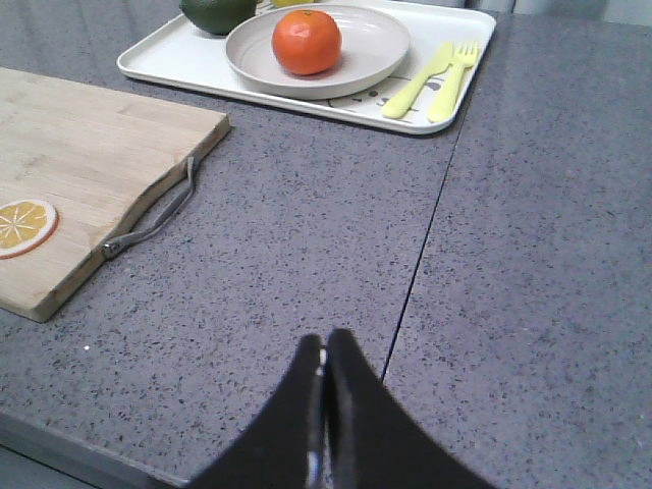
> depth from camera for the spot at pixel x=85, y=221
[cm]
36.9 centimetres
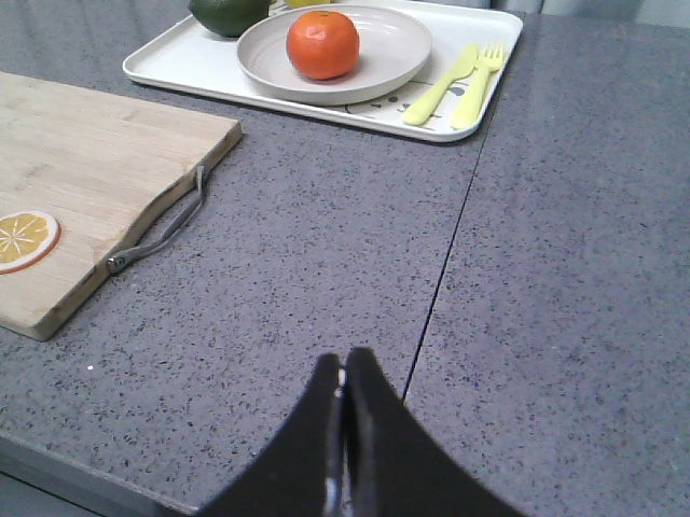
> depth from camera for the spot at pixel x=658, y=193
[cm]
40.8 centimetres
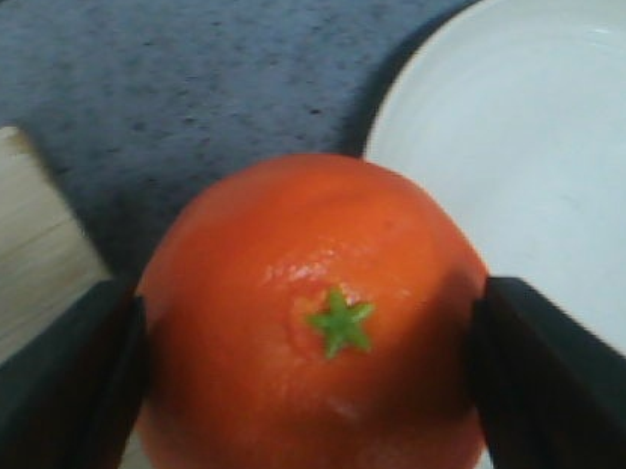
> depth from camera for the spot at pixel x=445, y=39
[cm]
25.0 centimetres
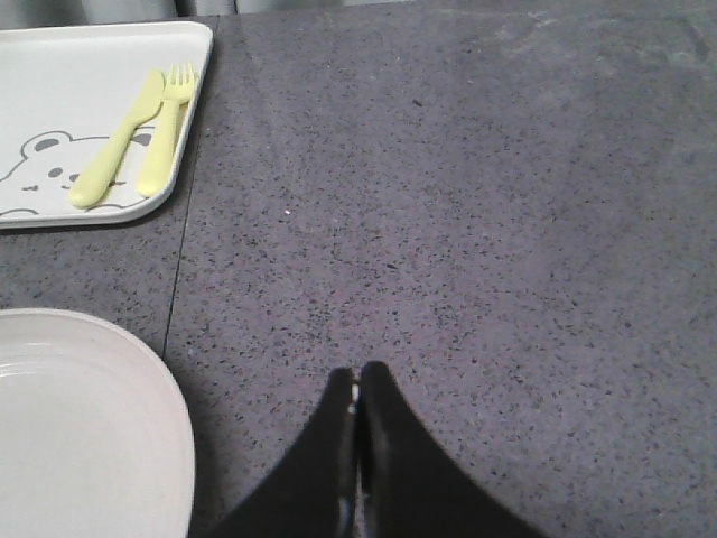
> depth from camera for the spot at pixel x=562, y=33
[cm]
52.3 centimetres
